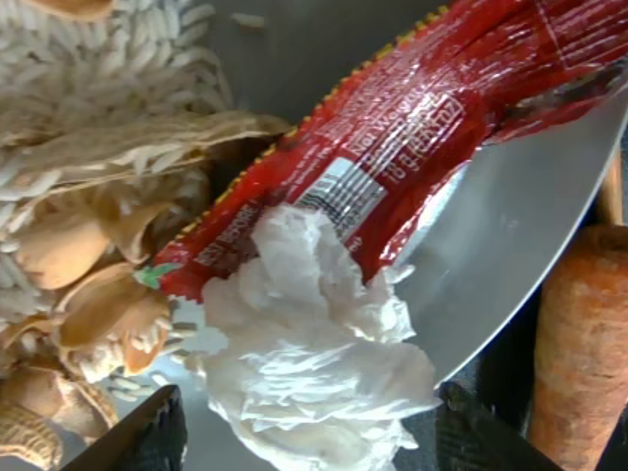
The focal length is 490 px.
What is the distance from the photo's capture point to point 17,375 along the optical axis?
98 millimetres

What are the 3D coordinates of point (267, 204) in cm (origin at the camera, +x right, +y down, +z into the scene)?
(-0.9, -0.6, 9.4)

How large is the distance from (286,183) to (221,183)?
0.51 inches

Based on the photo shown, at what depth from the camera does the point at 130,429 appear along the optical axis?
7.4 centimetres

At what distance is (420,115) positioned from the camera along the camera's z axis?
98 mm

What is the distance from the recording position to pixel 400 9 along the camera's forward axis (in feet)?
0.32

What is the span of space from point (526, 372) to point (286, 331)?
11.0cm

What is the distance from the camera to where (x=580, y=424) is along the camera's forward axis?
5.60 inches

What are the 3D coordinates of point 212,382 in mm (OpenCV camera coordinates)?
(-19, 28, 93)

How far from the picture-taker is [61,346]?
9.3cm

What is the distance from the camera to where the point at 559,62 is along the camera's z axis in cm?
9.4

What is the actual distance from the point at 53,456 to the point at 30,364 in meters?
0.02

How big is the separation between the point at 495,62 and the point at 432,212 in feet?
0.13

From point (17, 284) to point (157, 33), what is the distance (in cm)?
5.0

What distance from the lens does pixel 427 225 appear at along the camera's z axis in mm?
124

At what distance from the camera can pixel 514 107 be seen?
100mm

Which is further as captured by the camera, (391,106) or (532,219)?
(532,219)

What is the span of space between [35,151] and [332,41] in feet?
0.19

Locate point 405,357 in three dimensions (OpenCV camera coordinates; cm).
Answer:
(1.7, 2.3, 9.2)

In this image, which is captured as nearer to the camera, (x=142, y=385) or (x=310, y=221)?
(x=310, y=221)
